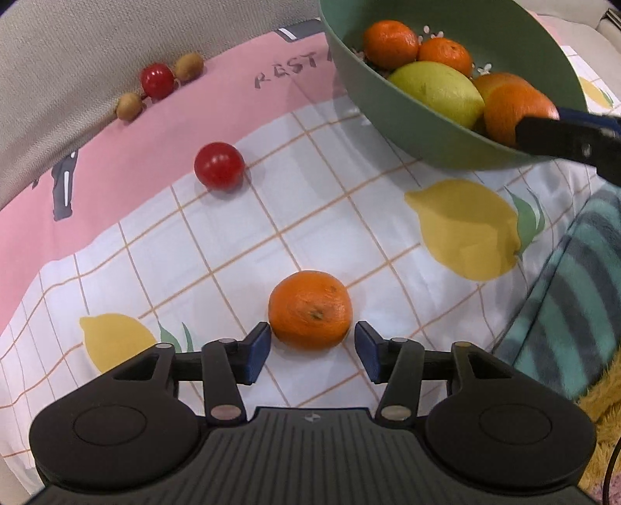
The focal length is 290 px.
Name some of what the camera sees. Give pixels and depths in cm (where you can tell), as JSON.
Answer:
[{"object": "pink-bordered checked cloth", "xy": [311, 217], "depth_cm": 17.3}, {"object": "red cherry tomato", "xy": [219, 165], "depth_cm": 15.8}, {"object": "small mandarin", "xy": [311, 309], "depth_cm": 13.3}, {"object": "teal striped blanket", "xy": [575, 303]}]

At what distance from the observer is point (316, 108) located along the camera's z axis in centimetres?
18.5

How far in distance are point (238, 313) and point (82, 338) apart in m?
0.121

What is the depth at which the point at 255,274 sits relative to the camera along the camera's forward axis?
16.8cm

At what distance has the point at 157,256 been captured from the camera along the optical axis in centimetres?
17.0

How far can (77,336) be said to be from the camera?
14.6 centimetres

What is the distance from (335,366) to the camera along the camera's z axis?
0.159 m

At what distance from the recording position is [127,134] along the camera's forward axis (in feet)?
0.629

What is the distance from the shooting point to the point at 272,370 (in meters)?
0.160

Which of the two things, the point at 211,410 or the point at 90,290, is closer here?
the point at 211,410

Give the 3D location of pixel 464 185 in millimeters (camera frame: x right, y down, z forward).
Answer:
(100, -54, 178)

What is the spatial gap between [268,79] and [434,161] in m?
0.139

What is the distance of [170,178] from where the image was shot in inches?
7.00

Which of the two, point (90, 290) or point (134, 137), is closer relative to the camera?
point (90, 290)

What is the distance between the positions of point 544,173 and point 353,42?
7.47 inches

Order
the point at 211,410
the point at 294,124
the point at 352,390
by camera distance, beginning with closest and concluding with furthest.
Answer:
1. the point at 211,410
2. the point at 352,390
3. the point at 294,124

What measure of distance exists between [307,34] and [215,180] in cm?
17.1

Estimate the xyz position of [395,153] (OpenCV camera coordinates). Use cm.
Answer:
(5.1, -7.3, 18.1)
